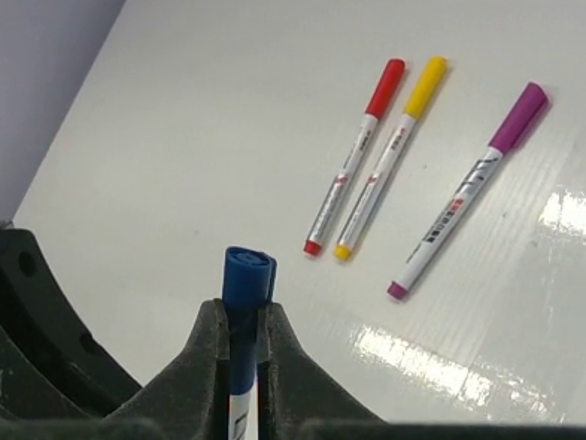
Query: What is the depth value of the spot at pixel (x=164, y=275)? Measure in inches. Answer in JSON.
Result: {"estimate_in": 18.3}
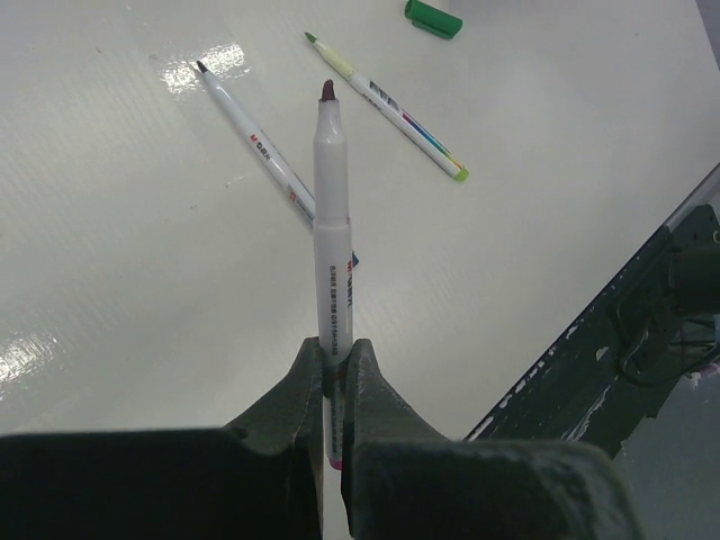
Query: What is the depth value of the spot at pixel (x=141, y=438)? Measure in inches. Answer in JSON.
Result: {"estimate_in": 1.3}
